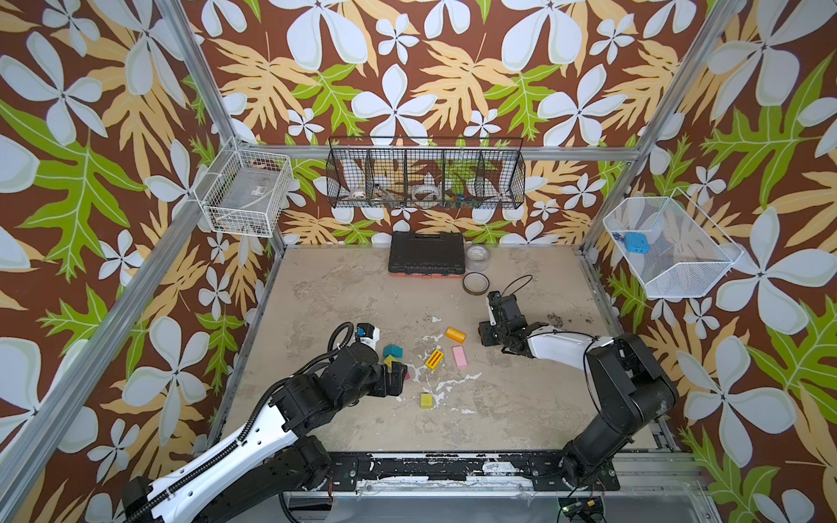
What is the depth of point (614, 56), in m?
0.775
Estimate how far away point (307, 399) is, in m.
0.504
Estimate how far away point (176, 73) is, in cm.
72.1
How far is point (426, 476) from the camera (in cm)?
75.5
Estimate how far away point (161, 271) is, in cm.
64.0
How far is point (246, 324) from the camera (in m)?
1.034
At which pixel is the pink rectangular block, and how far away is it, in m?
(461, 360), 0.935 m
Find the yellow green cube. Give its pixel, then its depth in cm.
(427, 402), 83.5 cm
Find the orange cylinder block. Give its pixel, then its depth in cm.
(456, 335), 98.0 cm
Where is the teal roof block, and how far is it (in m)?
(397, 351), 0.954 m
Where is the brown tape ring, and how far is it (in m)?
(474, 283), 1.114 m
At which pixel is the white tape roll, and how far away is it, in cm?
(426, 193), 100.8 cm
